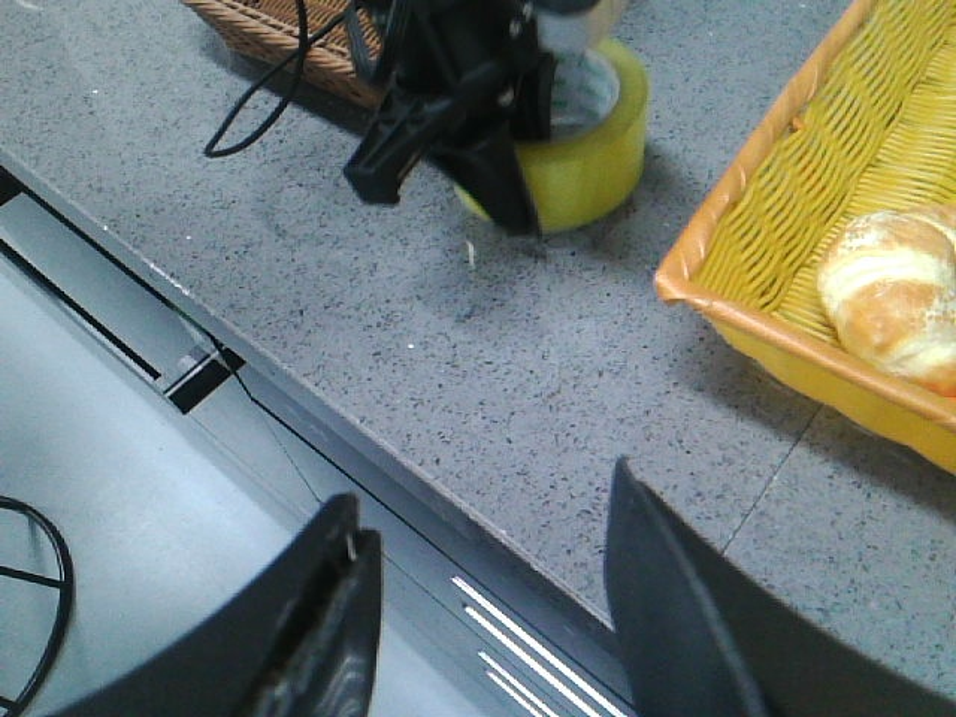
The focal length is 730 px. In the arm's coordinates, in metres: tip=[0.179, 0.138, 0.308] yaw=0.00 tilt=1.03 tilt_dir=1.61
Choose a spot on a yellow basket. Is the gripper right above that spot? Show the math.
Yellow basket: at (855, 141)
Going straight down, the gripper lands: below the image
Offset right in the image ≈ 0.194 m
Offset up in the image ≈ 0.289 m
Image right, in the arm's axes = (cos(yaw), sin(yaw)) = (cos(0.00), sin(0.00)) = (1.000, 0.000)
Image up, in the arm's axes = (-sin(yaw), cos(yaw)) = (0.000, 1.000)
Move = offset right × image right + offset up × image up = 0.194 × (1.000, 0.000) + 0.289 × (0.000, 1.000) = (0.194, 0.289) m
New position = tip + move = (0.179, 0.138) + (0.194, 0.289) = (0.373, 0.427) m
Length of the move = √(0.194² + 0.289²) = 0.348 m
Lined up (within 0.02 m)? 0.348 ≥ 0.02, so no
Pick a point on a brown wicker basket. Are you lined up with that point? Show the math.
Brown wicker basket: at (260, 29)
Going straight down, the gripper lands: below the image
Offset right in the image ≈ -0.139 m
Offset up in the image ≈ 0.379 m
Image right, in the arm's axes = (cos(yaw), sin(yaw)) = (cos(0.00), sin(0.00)) = (1.000, 0.000)
Image up, in the arm's axes = (-sin(yaw), cos(yaw)) = (0.000, 1.000)
Move = offset right × image right + offset up × image up = -0.139 × (1.000, 0.000) + 0.379 × (0.000, 1.000) = (-0.139, 0.379) m
New position = tip + move = (0.179, 0.138) + (-0.139, 0.379) = (0.040, 0.517) m
Length of the move = √((-0.139)² + 0.379²) = 0.404 m
Lined up (within 0.02 m)? 0.404 ≥ 0.02, so no
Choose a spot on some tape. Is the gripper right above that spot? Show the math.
Tape: at (583, 172)
Going straight down, the gripper lands: below the image
Offset right in the image ≈ 0.042 m
Offset up in the image ≈ 0.248 m
Image right, in the arm's axes = (cos(yaw), sin(yaw)) = (cos(0.00), sin(0.00)) = (1.000, 0.000)
Image up, in the arm's axes = (-sin(yaw), cos(yaw)) = (0.000, 1.000)
Move = offset right × image right + offset up × image up = 0.042 × (1.000, 0.000) + 0.248 × (0.000, 1.000) = (0.042, 0.248) m
New position = tip + move = (0.179, 0.138) + (0.042, 0.248) = (0.221, 0.386) m
Length of the move = √(0.042² + 0.248²) = 0.252 m
Lined up (within 0.02 m)? 0.252 ≥ 0.02, so no
